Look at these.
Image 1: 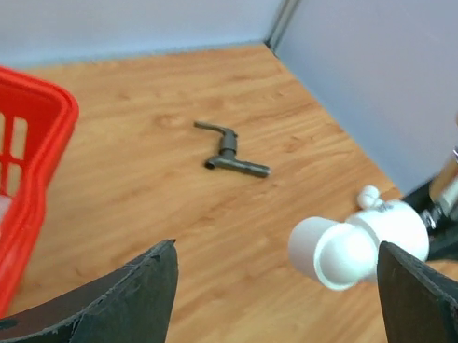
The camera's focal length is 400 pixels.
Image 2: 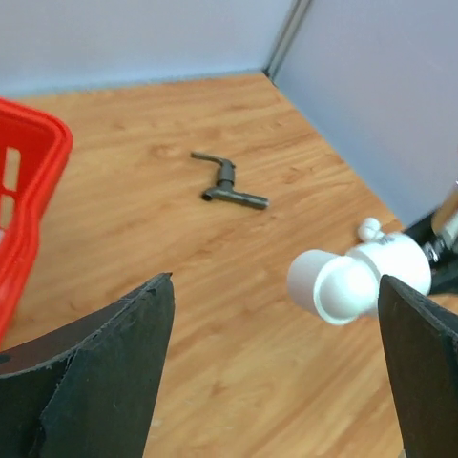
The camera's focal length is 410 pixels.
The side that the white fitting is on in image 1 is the right.
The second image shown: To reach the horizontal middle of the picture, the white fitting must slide left.
